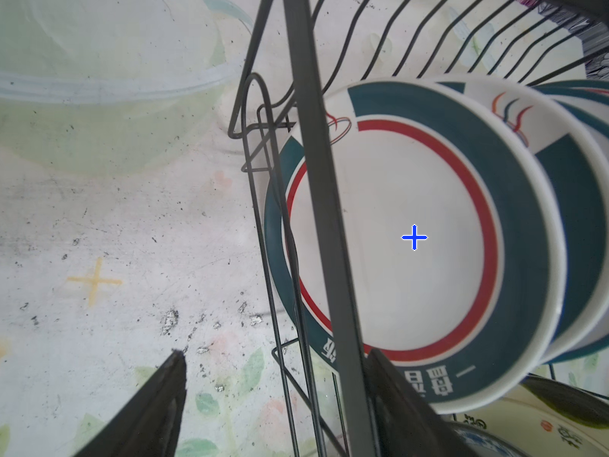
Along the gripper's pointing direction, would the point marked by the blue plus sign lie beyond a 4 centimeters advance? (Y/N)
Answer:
Y
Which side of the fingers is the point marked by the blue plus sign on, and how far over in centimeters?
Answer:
right 7.9
